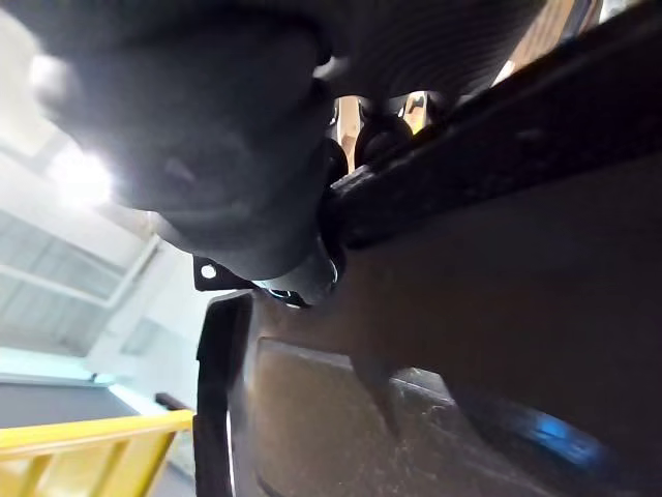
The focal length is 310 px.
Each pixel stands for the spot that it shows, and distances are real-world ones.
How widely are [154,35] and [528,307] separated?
7.8 cm

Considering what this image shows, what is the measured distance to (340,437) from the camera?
0.112 metres

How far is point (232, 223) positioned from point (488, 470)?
0.266 ft

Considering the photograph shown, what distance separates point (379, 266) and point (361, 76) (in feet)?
0.154

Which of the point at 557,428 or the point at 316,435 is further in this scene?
the point at 316,435

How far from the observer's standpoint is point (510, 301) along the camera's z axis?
68mm

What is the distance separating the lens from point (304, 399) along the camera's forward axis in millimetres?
121

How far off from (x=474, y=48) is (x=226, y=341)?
0.152m

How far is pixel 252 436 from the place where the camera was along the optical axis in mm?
146

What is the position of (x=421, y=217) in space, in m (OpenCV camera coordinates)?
(0.024, -0.010, 0.077)

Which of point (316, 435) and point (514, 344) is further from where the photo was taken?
point (316, 435)

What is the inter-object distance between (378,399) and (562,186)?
71 mm

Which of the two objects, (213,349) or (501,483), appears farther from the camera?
(213,349)

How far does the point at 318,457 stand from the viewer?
122 mm

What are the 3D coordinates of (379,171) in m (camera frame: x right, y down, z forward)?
(0.012, -0.019, 0.067)

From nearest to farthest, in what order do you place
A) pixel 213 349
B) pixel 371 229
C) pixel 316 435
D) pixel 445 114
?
pixel 445 114, pixel 371 229, pixel 316 435, pixel 213 349

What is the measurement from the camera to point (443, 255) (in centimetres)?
7.7

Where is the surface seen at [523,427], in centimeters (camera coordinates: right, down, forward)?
(4.2, 3.5, 6.6)

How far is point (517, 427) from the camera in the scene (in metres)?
0.067

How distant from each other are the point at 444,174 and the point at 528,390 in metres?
0.049

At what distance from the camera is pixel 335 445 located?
115 millimetres

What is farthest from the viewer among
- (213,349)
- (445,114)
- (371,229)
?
(213,349)

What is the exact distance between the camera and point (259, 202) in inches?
2.39
